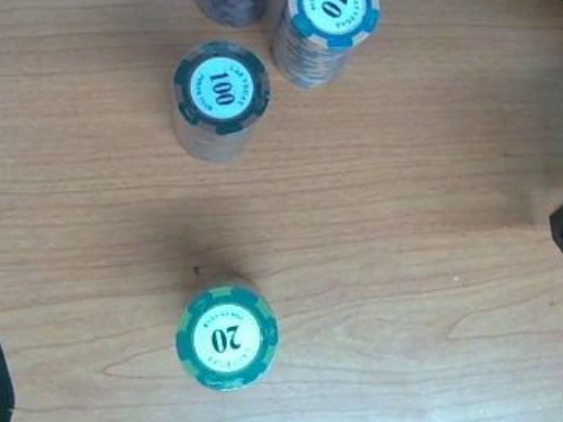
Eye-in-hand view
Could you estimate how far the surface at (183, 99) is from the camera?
approximately 24.4 cm
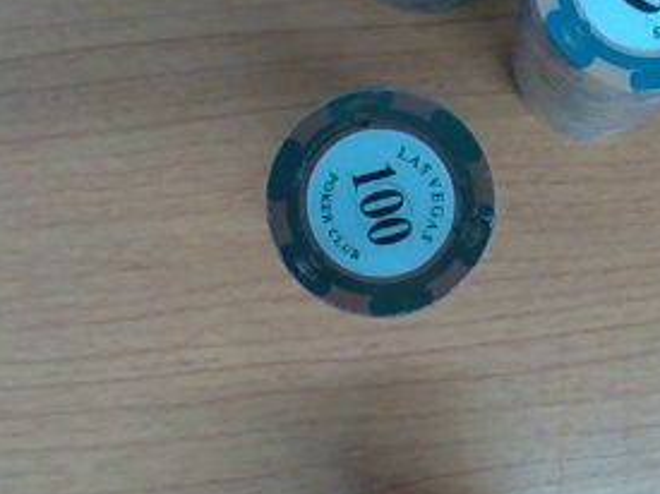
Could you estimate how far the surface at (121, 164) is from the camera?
approximately 23.9 cm
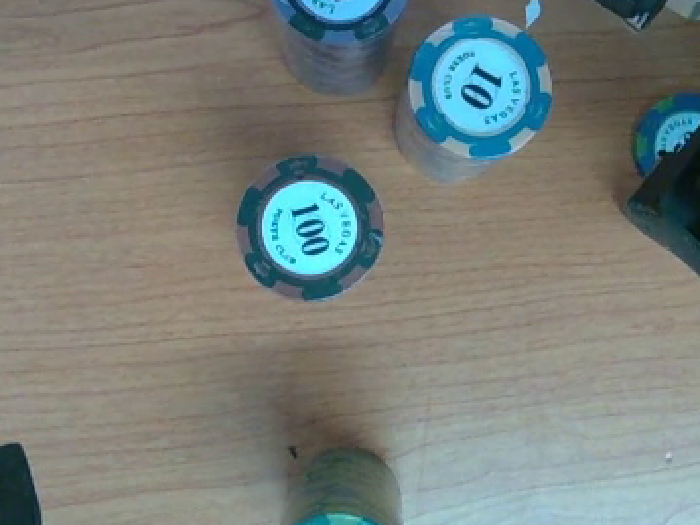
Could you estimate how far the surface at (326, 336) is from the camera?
approximately 27.8 cm
